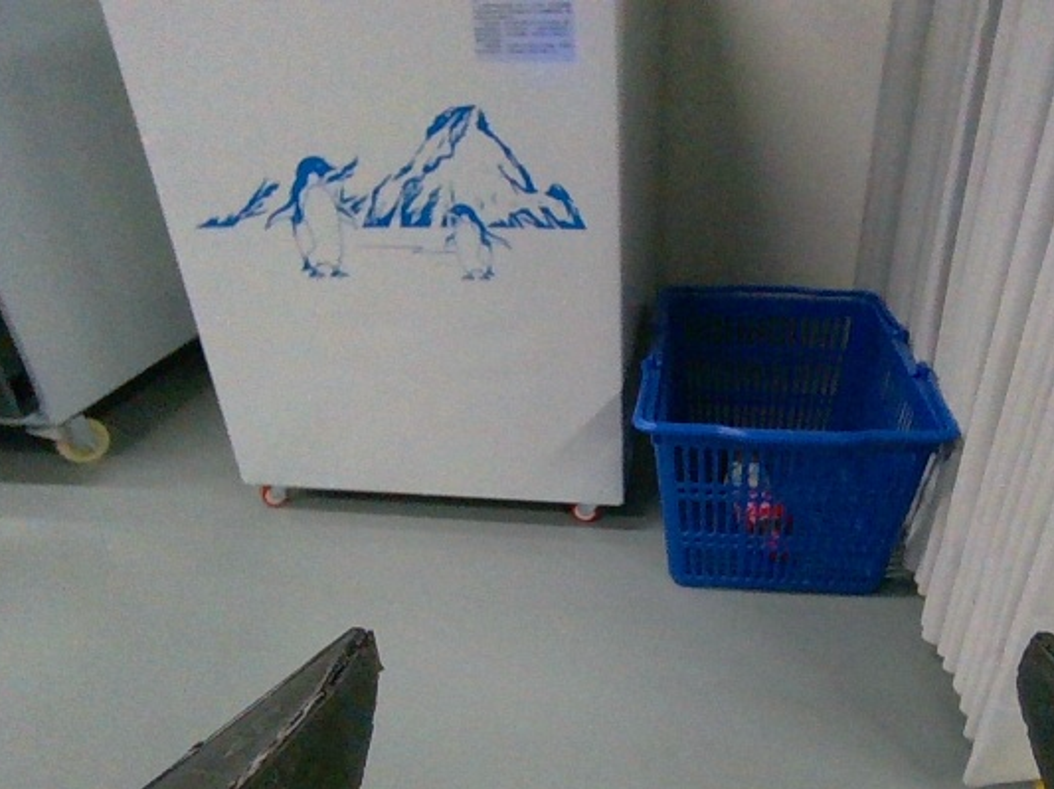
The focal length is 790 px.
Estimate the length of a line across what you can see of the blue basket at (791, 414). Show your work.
Actual size ≈ 29.6 cm
Edge pixels: (646, 432), (938, 447)
Size in pixels = √((938 - 646)² + (447 - 432)²) = 292 px
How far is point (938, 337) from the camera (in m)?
0.871
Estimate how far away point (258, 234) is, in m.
0.854
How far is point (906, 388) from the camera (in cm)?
90.2
